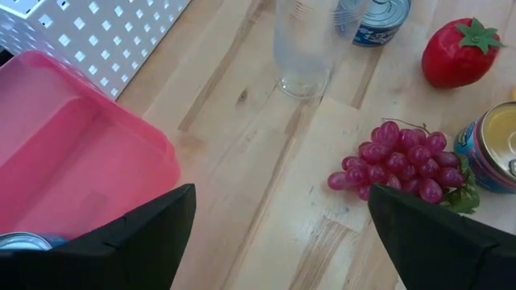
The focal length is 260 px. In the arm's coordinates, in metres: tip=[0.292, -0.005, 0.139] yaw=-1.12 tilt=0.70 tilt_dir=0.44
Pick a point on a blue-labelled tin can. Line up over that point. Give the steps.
Blue-labelled tin can: pixel (385, 15)
Spot straight below the gripper: (270, 222)
Error right in the image ≈ 0.137 m
Error up in the image ≈ 0.231 m
Image right, in the arm's axes = (cos(yaw), sin(yaw)) = (cos(-1.12), sin(-1.12)) = (0.436, -0.900)
Image up, in the arm's axes = (-sin(yaw), cos(yaw)) = (0.900, 0.436)
Move = error right × image right + error up × image up = 0.137 × (0.436, -0.900) + 0.231 × (0.900, 0.436) = (0.268, -0.023) m
New position = tip + move = (0.292, -0.005) + (0.268, -0.023) = (0.560, -0.028) m
Length of the move = √(0.268² + (-0.023)²) = 0.269 m
Already lined up (within 0.02 m)? 0.269 ≥ 0.02, so no
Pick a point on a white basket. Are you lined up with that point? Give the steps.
White basket: pixel (101, 35)
Spot straight below the gripper: (270, 222)
Error right in the image ≈ -0.161 m
Error up in the image ≈ 0.167 m
Image right, in the arm's axes = (cos(yaw), sin(yaw)) = (cos(-1.12), sin(-1.12)) = (0.436, -0.900)
Image up, in the arm's axes = (-sin(yaw), cos(yaw)) = (0.900, 0.436)
Move = error right × image right + error up × image up = -0.161 × (0.436, -0.900) + 0.167 × (0.900, 0.436) = (0.080, 0.218) m
New position = tip + move = (0.292, -0.005) + (0.080, 0.218) = (0.372, 0.213) m
Length of the move = √(0.080² + 0.218²) = 0.232 m
Lined up (within 0.02 m)? 0.232 ≥ 0.02, so no
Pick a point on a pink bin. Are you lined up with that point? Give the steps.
Pink bin: pixel (89, 163)
Spot straight below the gripper: (270, 222)
Error right in the image ≈ -0.193 m
Error up in the image ≈ 0.060 m
Image right, in the arm's axes = (cos(yaw), sin(yaw)) = (cos(-1.12), sin(-1.12)) = (0.436, -0.900)
Image up, in the arm's axes = (-sin(yaw), cos(yaw)) = (0.900, 0.436)
Move = error right × image right + error up × image up = -0.193 × (0.436, -0.900) + 0.060 × (0.900, 0.436) = (-0.030, 0.200) m
New position = tip + move = (0.292, -0.005) + (-0.030, 0.200) = (0.262, 0.195) m
Length of the move = √((-0.030)² + 0.200²) = 0.202 m
Lined up (within 0.02 m)? 0.202 ≥ 0.02, so no
